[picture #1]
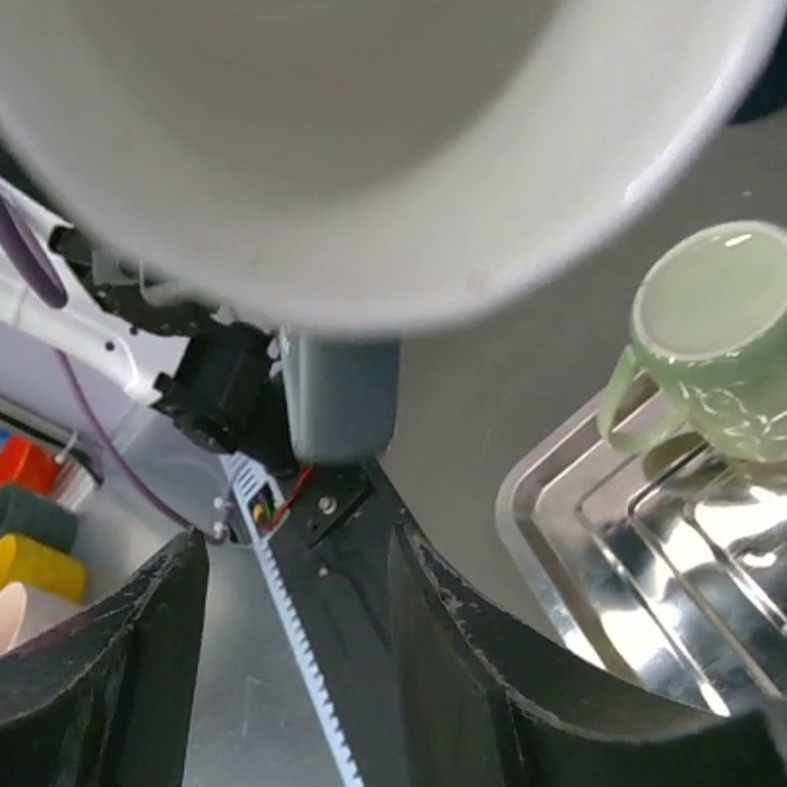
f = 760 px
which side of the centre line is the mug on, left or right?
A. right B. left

A.

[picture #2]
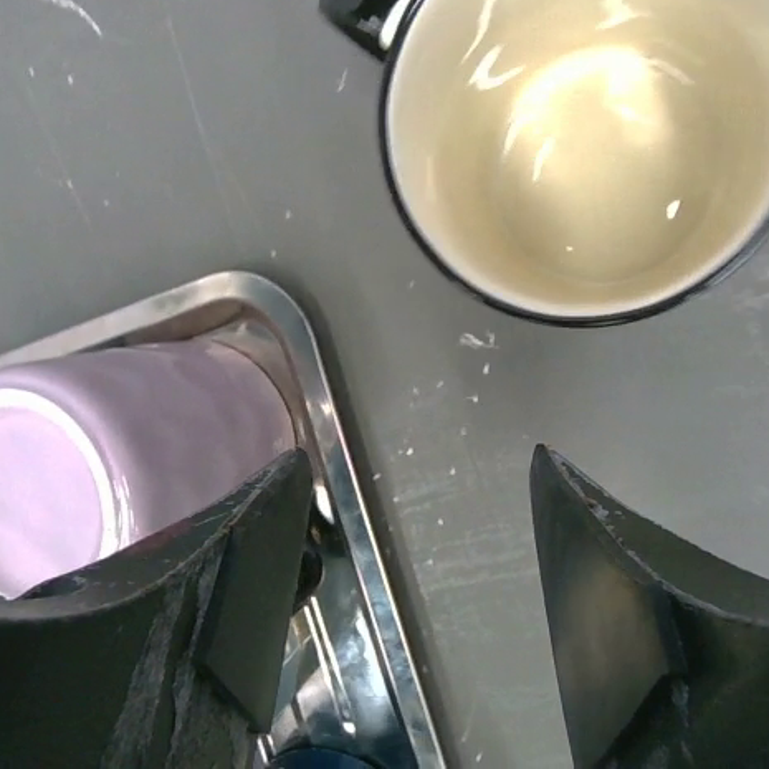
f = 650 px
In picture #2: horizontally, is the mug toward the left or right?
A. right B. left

B.

